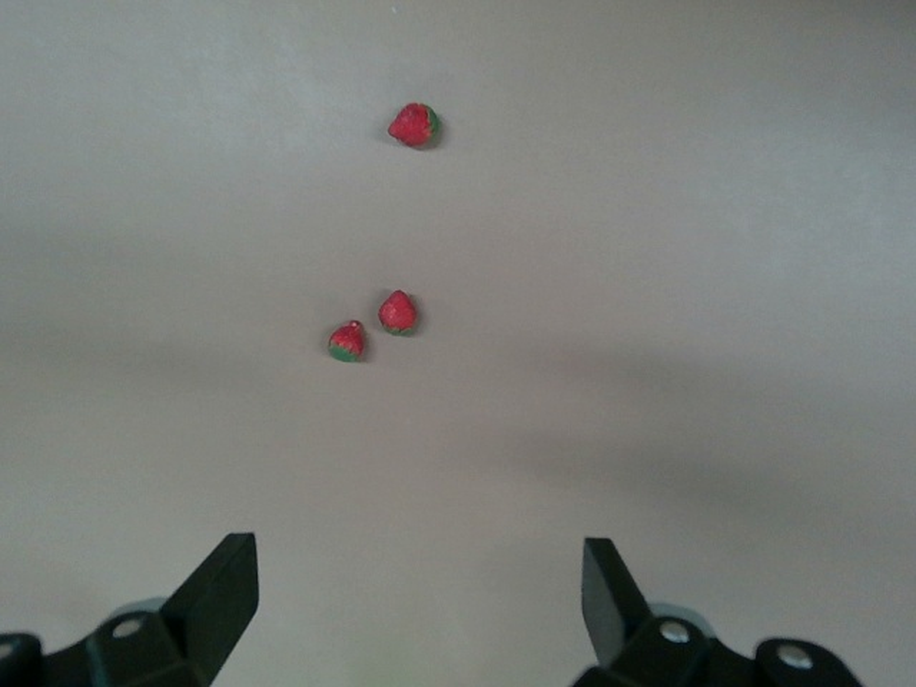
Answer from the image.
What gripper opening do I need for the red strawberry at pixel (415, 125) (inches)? Approx. 1.4 in.
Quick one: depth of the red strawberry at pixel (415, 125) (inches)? Approx. 16.9 in.
